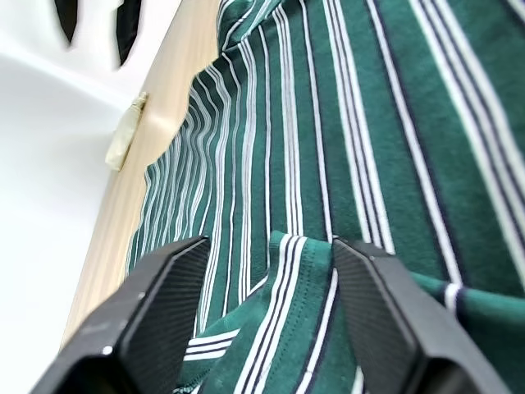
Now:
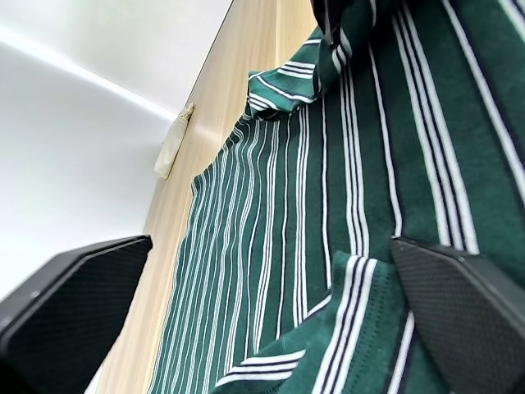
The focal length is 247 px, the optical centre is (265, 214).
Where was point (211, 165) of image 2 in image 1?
[164, 153]
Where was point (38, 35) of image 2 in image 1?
out of view
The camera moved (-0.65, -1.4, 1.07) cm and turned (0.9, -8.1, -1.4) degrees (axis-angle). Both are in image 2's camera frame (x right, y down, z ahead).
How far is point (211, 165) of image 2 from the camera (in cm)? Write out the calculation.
In image 1: (164, 153)
Lens distortion: small
With the camera's turn undone = (164, 153) rotated by (-0.9, 8.1, 1.4) degrees = (204, 158)
Parallax in x = 204 − 211 = -7 px, too small to triangulate
Depth ≈ 36.3 cm
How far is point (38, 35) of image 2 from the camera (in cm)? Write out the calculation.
In image 1: out of view, so can't triangulate
Depth ≈ 69.5 cm
